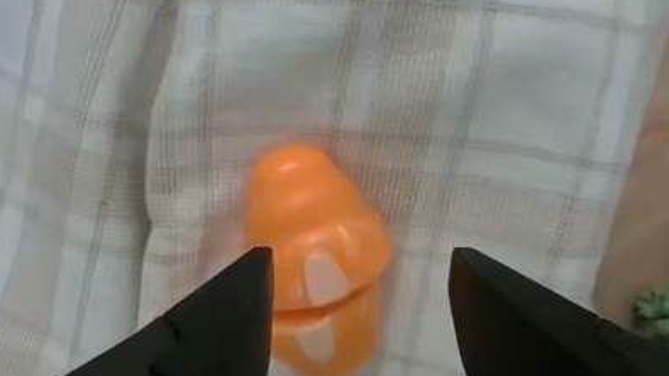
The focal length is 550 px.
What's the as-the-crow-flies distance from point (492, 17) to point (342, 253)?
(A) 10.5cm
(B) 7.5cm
(B) 7.5cm
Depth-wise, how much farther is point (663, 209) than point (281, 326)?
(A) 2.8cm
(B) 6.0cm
(B) 6.0cm
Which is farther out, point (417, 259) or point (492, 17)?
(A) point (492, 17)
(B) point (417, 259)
(B) point (417, 259)
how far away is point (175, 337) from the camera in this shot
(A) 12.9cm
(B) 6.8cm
(B) 6.8cm
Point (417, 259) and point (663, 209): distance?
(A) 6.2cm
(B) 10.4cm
(B) 10.4cm
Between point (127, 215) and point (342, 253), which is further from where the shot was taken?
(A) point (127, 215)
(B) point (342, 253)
(A) point (127, 215)
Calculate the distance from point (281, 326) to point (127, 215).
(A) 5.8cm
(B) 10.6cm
(A) 5.8cm
